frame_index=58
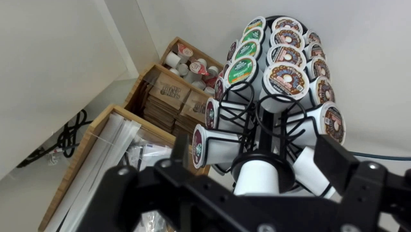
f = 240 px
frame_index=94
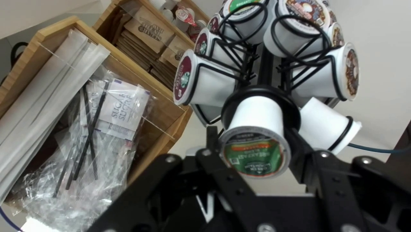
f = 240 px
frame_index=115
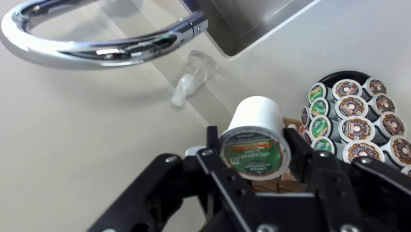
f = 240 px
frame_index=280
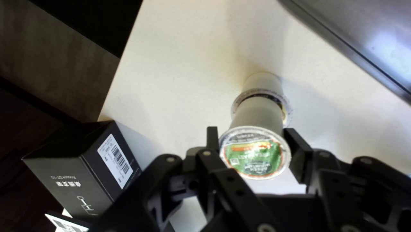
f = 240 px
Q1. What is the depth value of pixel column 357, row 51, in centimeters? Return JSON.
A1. {"estimate_cm": 19.4}

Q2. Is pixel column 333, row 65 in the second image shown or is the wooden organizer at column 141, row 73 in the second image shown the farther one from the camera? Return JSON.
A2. {"estimate": "wooden organizer at column 141, row 73 in the second image shown"}

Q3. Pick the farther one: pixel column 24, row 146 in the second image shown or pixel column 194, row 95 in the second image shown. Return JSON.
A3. {"estimate": "pixel column 24, row 146 in the second image shown"}

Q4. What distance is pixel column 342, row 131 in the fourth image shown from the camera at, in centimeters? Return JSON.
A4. {"estimate_cm": 23.9}

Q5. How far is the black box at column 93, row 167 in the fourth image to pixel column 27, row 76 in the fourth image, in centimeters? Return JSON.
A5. {"estimate_cm": 163.0}

